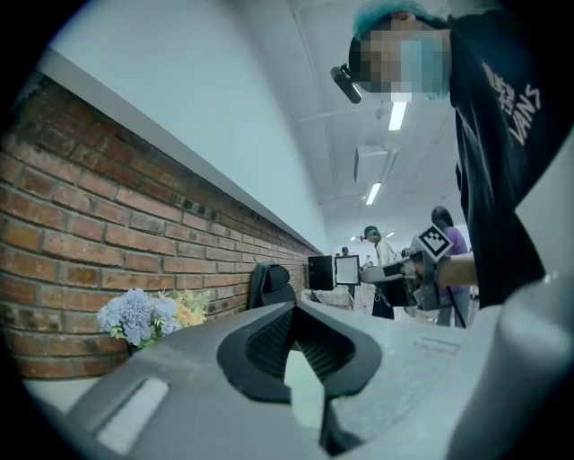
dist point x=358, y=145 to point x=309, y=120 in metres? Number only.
1.14
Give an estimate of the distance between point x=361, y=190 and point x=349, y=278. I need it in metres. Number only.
2.69
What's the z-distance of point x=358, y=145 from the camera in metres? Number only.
2.14
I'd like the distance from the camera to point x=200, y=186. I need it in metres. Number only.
0.51
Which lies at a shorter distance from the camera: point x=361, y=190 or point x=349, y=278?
point x=349, y=278
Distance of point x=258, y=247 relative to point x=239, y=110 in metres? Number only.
0.82
